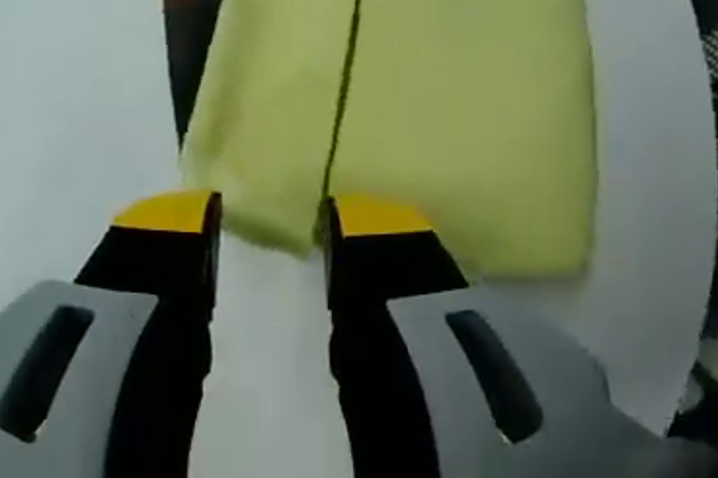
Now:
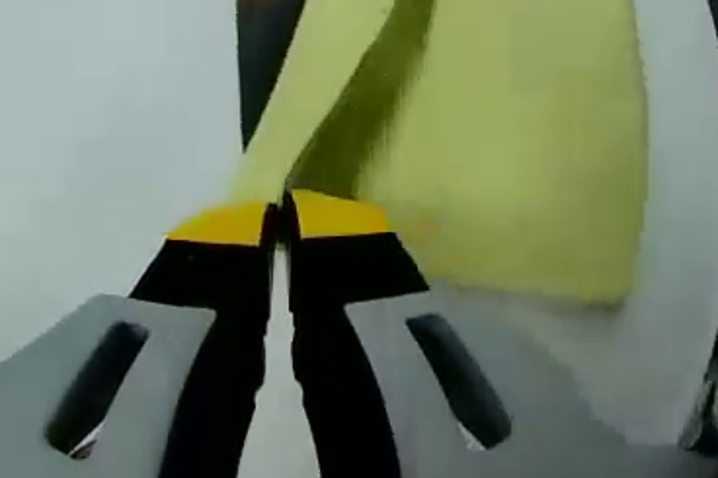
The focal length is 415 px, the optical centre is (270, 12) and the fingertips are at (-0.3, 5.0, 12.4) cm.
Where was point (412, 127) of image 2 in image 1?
[350, 104]
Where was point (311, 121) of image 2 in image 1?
[243, 110]
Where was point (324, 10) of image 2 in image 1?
out of view
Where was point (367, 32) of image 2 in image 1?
[300, 13]
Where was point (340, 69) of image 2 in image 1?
[270, 55]
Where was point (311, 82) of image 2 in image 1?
[235, 75]
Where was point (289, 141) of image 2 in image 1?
[223, 131]
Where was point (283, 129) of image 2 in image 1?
[216, 121]
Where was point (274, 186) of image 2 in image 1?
[215, 175]
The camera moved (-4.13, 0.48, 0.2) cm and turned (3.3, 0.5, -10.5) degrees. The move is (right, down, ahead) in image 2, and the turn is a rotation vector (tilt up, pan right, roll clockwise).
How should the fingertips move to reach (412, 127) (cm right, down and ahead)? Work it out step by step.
Same point in image 1: (350, 104)
Lens distortion: too large to triangulate
Depth by eye ≈ 15.0 cm
Right of the camera ≈ 5.5 cm
Down from the camera ≈ 4.5 cm
From the fingertips = (right, down, depth) - fingertips = (5.5, 4.5, 15.0) - (-0.3, 5.0, 12.4) = (5.8, -0.5, 2.6) cm
Would closing now pinch that exact spot? no
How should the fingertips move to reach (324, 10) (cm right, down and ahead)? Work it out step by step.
Same point in image 1: out of view, so can't triangulate
Depth by eye ≈ 19.2 cm
Right of the camera = (x - centre x) × depth / focal length = (324 - 270) × 19.2 / 415 = 2.5 cm
Down from the camera = (y - centre y) × depth / focal length = (10 - 12) × 19.2 / 415 = -0.1 cm
From the fingertips = (right, down, depth) - fingertips = (2.5, -0.1, 19.2) - (-0.3, 5.0, 12.4) = (2.8, -5.1, 6.8) cm
Would closing now pinch that exact spot? no
